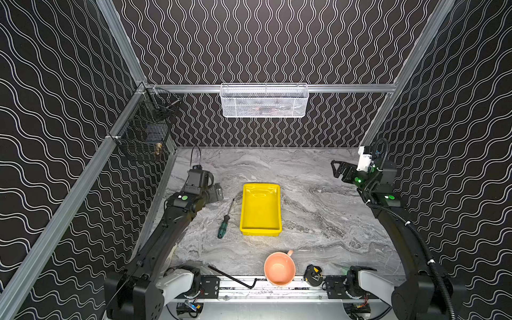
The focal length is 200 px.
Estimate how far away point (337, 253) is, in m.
0.847
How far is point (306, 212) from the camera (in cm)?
96.4
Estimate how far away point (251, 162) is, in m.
1.162
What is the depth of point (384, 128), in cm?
106.6
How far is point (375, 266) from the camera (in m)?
0.819
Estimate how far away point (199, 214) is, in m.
0.956
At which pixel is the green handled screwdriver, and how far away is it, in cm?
(223, 228), 88.4 cm
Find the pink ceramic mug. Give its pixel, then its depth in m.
(280, 267), 0.800 m
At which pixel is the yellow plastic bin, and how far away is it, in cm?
(261, 204), 98.4 cm
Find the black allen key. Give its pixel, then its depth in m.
(250, 287), 0.763 m
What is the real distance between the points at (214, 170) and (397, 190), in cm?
93.5
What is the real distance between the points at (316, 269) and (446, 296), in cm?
46.2
